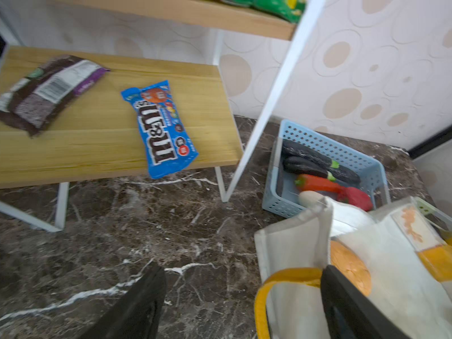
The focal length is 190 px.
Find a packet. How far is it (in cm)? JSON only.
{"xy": [161, 129], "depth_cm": 23.6}
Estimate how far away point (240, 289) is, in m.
0.347
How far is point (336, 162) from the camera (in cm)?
50.3
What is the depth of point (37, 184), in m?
0.199
